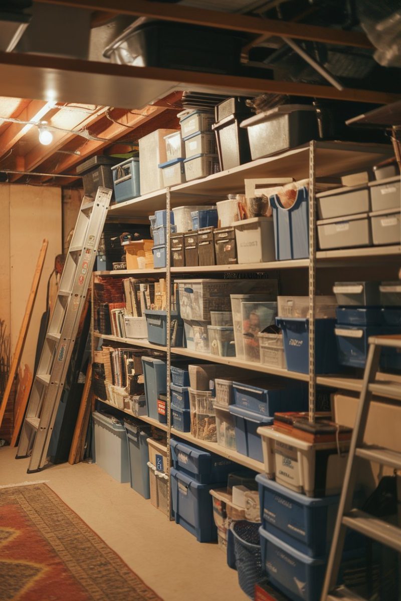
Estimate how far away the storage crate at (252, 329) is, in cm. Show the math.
Opposite edges: (257, 302), (257, 361)
Physical size ≈ 34.1 cm
Apparent size = 361 - 302 = 59 px
Focal length ≈ 660 px
Distance = focal length * physical size / apparent size = 660 * 34.1 / 59 = 381.5 cm
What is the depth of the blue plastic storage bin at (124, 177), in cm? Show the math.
Opposite edges: (124, 160), (128, 200)
Physical size ≈ 32.7 cm
Apparent size = sqrt((128 - 124)^2 + (200 - 160)^2) = 40 px
Distance = focal length * physical size / apparent size = 660 * 32.7 / 40 = 539.6 cm
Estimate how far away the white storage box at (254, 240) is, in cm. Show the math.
Opposite edges: (254, 218), (254, 263)
Physical size ≈ 24.8 cm
Apparent size = 263 - 218 = 45 px
Distance = focal length * physical size / apparent size = 660 * 24.8 / 45 = 363.7 cm
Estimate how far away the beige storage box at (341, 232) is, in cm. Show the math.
Opposite edges: (317, 235), (370, 230)
Physical size ≈ 24.3 cm
Apparent size = sqrt((370 - 317)^2 + (235 - 230)^2) = 53 px
Distance = focal length * physical size / apparent size = 660 * 24.3 / 53 = 302.6 cm
